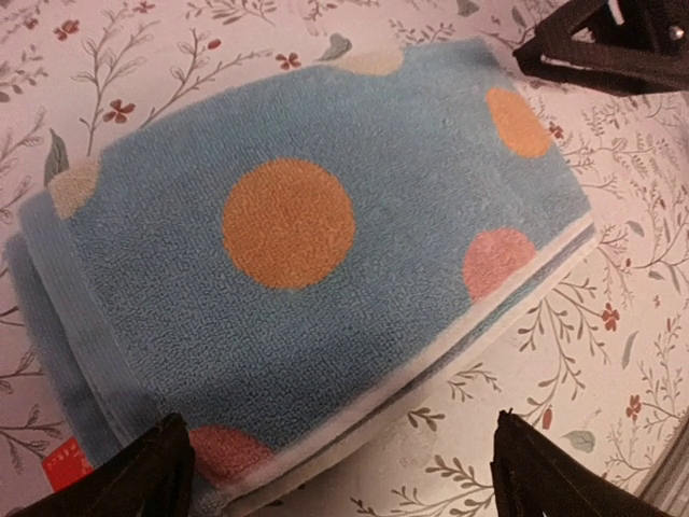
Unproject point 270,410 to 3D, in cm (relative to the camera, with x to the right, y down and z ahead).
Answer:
(-2.1, 4.8, 10.4)

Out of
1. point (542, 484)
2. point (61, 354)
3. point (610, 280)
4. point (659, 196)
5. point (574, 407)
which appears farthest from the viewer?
point (659, 196)

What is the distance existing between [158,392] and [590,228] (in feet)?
0.701

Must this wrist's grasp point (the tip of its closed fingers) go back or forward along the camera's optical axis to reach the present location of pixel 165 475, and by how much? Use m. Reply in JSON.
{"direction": "back", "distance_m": 0.017}

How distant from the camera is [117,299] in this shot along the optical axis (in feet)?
0.330

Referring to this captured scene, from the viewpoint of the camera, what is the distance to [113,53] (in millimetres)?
139

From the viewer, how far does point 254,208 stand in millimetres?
120

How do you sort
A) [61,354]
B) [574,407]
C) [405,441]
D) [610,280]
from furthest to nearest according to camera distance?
[610,280]
[574,407]
[405,441]
[61,354]

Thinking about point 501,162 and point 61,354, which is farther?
point 501,162

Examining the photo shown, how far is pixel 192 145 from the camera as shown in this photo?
116 mm

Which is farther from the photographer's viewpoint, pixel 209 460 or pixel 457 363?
pixel 457 363

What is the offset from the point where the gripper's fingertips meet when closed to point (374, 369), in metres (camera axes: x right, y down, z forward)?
(0.010, -0.014, 0.021)

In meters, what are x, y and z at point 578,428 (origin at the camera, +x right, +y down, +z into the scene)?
(0.124, 0.091, 0.149)

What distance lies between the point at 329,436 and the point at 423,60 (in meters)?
0.164

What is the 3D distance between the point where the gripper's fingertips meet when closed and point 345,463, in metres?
0.036

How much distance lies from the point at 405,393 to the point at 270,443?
0.157 ft

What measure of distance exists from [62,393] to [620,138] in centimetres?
37.7

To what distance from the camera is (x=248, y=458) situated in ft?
0.317

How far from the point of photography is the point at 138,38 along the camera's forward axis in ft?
0.474

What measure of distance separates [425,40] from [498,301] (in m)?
0.159

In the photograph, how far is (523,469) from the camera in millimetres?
73

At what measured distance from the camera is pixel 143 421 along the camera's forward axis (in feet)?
0.305

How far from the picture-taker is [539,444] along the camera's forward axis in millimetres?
71

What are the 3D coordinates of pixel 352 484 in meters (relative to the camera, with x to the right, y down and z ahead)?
(0.004, 0.085, 0.118)

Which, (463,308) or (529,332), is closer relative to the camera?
(463,308)

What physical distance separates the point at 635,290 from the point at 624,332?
3.4 centimetres

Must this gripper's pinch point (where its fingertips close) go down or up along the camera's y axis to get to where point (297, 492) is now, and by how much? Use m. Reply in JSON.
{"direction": "down", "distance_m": 0.034}
